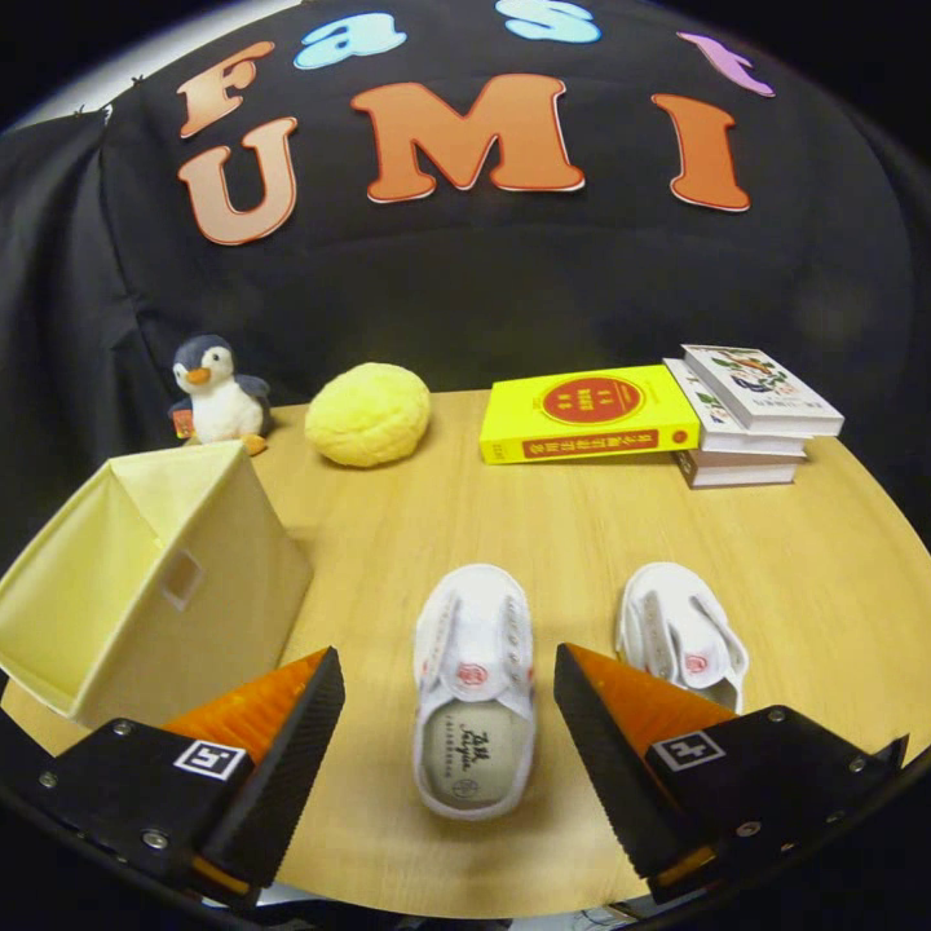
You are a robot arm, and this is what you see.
Reading this image like a line of Arabic text, which would you reach first, the penguin or the bun?
the bun
Suppose the penguin is pushed on its left side, camera view. Does it slide toward the bun?
yes
